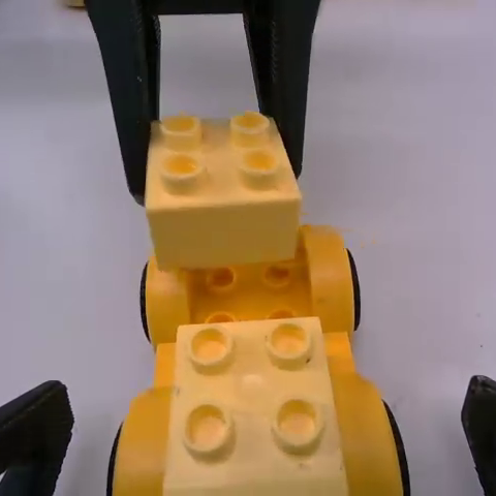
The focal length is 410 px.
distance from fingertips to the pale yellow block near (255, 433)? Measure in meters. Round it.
0.02 meters

